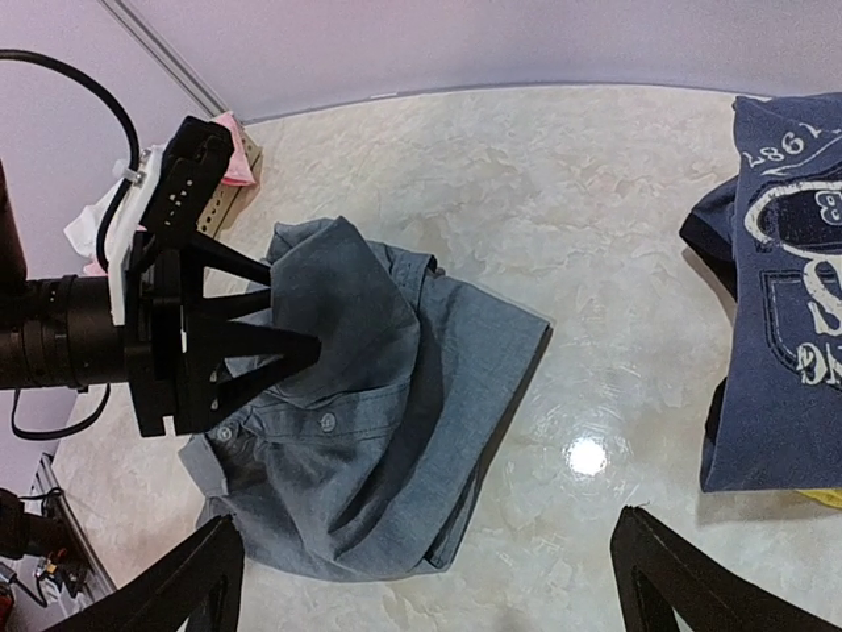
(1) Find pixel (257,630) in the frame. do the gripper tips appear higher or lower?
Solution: In the frame, the gripper tips appear higher than pixel (257,630).
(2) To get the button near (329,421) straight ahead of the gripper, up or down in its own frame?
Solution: You'd move down.
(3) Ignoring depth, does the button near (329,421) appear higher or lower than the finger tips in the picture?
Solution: The button near (329,421) is higher in the picture.
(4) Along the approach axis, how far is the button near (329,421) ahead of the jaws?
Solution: 15.1 centimetres from the fingertips.
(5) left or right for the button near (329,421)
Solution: The answer is left.
